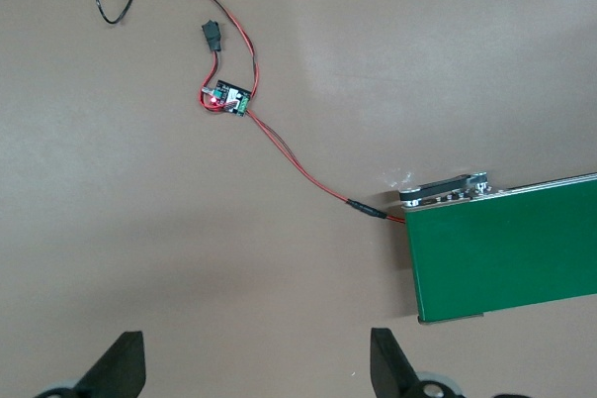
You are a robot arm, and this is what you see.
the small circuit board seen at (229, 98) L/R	left
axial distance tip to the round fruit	not found
